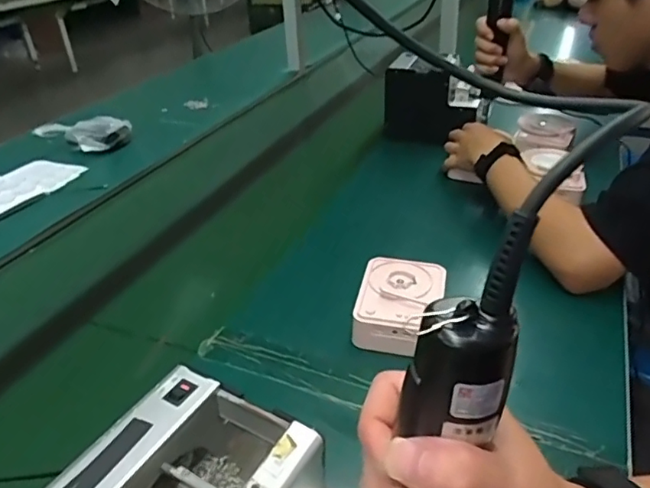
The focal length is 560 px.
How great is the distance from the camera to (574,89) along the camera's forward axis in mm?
944

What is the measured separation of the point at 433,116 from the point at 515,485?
3.091ft

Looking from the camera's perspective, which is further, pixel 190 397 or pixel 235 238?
pixel 235 238

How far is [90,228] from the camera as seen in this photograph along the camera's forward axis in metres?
1.147

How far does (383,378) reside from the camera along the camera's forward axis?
0.268 meters

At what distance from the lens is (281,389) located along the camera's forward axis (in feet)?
1.901

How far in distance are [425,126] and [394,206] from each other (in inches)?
6.71

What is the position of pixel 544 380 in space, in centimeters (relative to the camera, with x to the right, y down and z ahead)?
(22.7, 14.1, 57.4)

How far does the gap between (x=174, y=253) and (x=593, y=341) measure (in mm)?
911

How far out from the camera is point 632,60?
78.8cm

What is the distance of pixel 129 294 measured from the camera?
121.9 cm

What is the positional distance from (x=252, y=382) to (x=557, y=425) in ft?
1.003

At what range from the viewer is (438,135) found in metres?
1.103

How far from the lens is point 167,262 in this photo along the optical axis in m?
1.260

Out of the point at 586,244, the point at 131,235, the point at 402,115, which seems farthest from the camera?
the point at 131,235

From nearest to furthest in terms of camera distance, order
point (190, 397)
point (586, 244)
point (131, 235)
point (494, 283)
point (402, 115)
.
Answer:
1. point (494, 283)
2. point (190, 397)
3. point (586, 244)
4. point (402, 115)
5. point (131, 235)

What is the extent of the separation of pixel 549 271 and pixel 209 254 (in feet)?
2.634

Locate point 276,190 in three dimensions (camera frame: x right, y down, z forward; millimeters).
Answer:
(-113, -126, 1296)

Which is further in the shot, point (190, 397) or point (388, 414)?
point (190, 397)

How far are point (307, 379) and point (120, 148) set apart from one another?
79.4 centimetres

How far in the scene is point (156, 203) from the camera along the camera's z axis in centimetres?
130.1

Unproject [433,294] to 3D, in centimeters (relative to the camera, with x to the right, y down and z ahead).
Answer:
(12.3, 5.7, 62.9)

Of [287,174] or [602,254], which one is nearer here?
[602,254]
